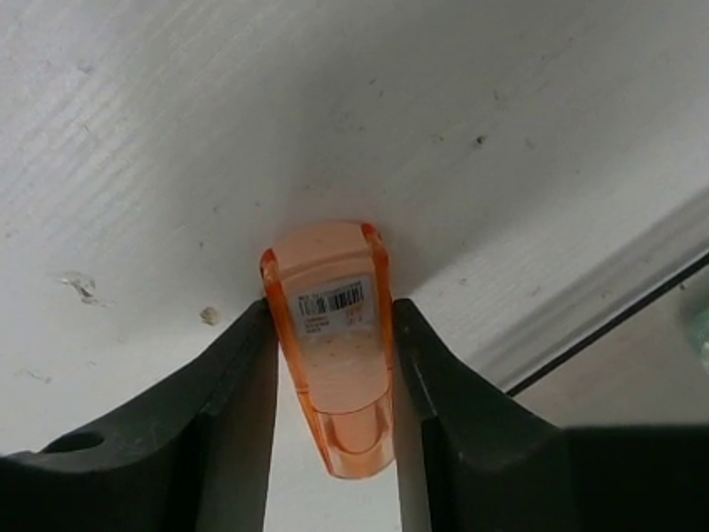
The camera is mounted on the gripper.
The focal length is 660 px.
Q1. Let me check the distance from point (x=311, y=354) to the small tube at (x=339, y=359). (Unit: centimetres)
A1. My estimate is 0.7 cm.

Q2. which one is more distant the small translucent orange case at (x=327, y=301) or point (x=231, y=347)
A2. The small translucent orange case at (x=327, y=301), by depth.

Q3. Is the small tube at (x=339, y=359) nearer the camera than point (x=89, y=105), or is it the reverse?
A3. That's point (x=89, y=105).

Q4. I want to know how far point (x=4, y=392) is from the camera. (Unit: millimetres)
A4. Maybe 156 mm.

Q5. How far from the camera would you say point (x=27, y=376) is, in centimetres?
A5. Looks like 15.4 cm.

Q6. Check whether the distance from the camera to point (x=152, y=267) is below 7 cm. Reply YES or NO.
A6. NO.

